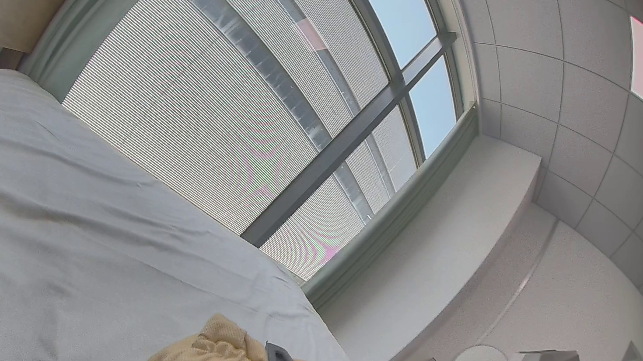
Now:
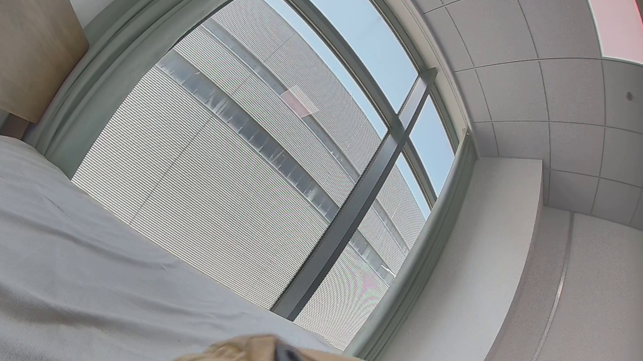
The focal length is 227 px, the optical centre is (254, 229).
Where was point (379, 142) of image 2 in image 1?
[377, 92]
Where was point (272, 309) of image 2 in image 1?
[243, 233]
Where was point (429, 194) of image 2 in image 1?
[418, 152]
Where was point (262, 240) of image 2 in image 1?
[239, 169]
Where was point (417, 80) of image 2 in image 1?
[434, 39]
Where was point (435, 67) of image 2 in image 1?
[455, 32]
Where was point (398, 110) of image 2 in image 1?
[403, 65]
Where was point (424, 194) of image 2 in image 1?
[412, 151]
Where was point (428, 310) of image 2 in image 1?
[391, 264]
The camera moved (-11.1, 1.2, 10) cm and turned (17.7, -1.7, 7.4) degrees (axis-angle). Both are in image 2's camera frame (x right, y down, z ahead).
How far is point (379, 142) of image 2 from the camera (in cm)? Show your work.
Match in image 1: (377, 92)
Lens distortion: too large to triangulate
Depth by eye ≈ 155.5 cm
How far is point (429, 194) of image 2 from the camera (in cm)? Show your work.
Match in image 1: (418, 152)
Lens distortion: too large to triangulate
Depth by eye ≈ 182.9 cm
